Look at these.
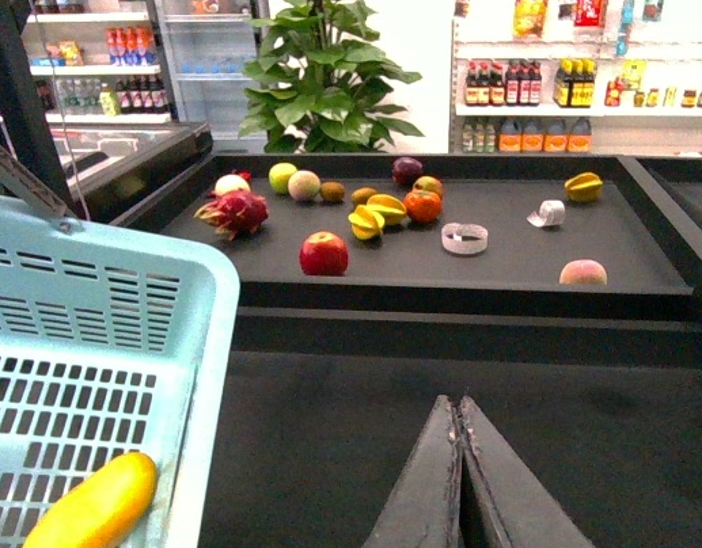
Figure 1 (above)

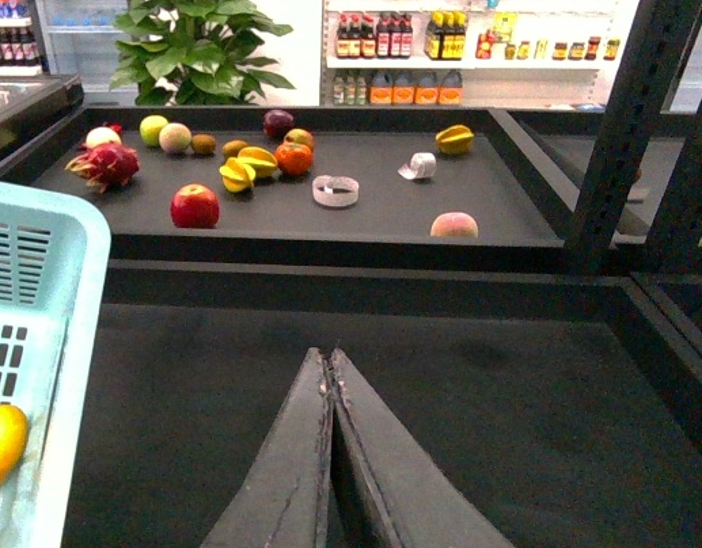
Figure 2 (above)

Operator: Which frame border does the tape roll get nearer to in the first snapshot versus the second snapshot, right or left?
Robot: right
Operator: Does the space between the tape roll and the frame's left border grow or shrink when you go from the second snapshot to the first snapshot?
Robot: grow
